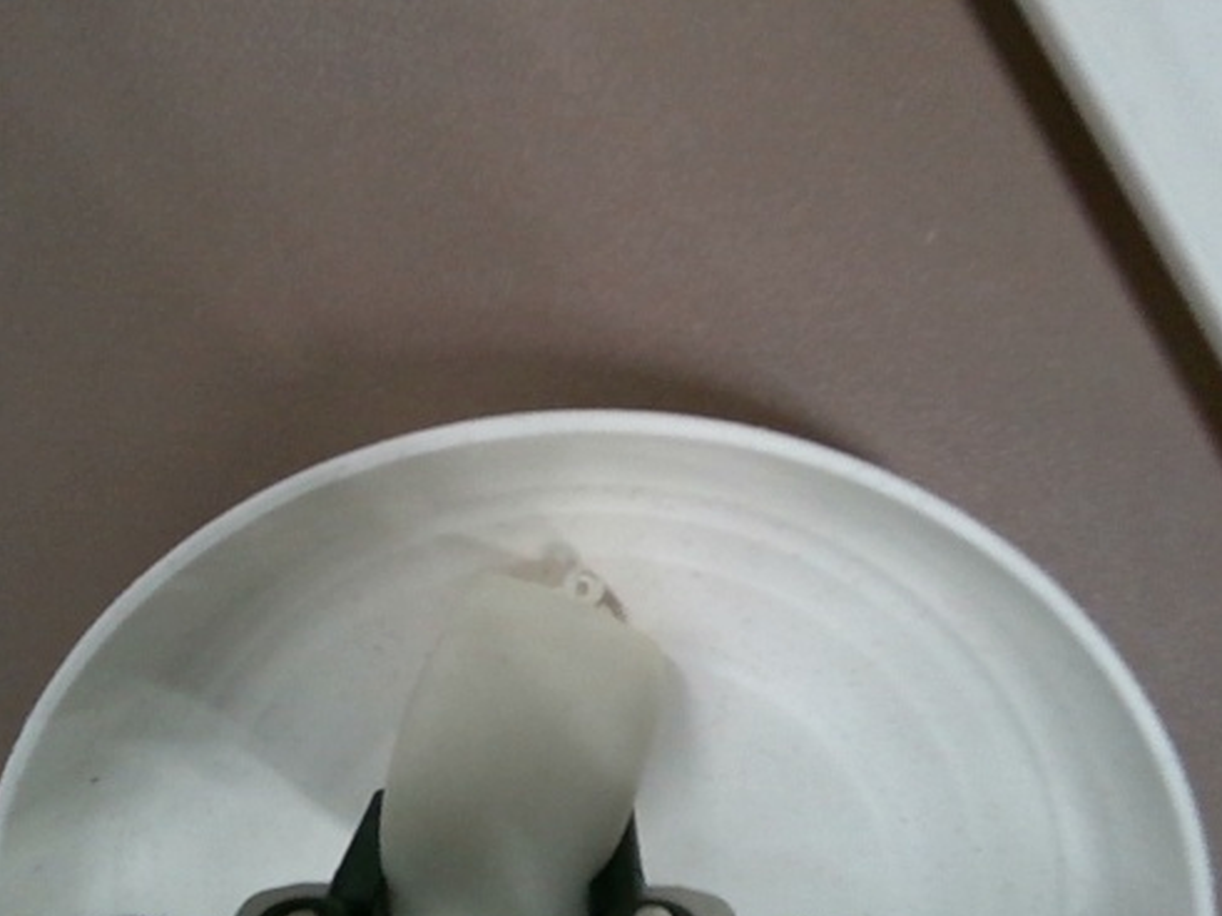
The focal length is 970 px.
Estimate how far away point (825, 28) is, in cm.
14.3
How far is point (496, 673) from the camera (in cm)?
13.5
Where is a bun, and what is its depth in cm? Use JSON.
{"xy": [516, 762], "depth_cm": 13.1}
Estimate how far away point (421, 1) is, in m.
0.143
